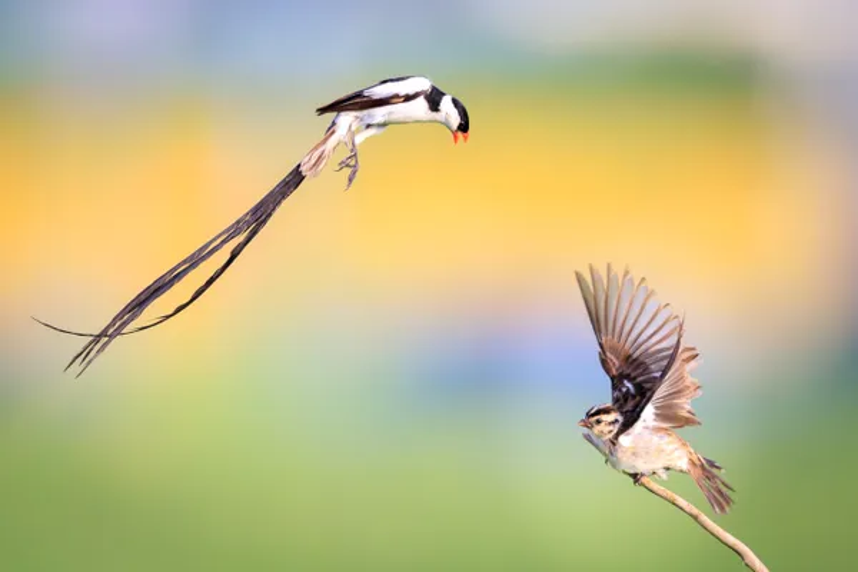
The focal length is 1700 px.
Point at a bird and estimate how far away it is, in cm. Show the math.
Location: (252, 222)
Opposite edges: (67, 368), (432, 85)
Apparent size = sqrt((432 - 67)^2 + (368 - 85)^2) = 462 px
Physical size ≈ 30.3 cm
Depth = focal length * physical size / apparent size = 1700 * 30.3 / 462 = 111.5 cm
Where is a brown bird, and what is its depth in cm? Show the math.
Location: (645, 385)
Opposite edges: (608, 265), (717, 511)
Apparent size = sqrt((717 - 608)^2 + (511 - 265)^2) = 269 px
Physical size ≈ 18.1 cm
Depth = focal length * physical size / apparent size = 1700 * 18.1 / 269 = 114.4 cm
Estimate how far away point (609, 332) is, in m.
1.20
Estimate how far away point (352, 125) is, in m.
1.12
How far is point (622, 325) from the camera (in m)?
1.20
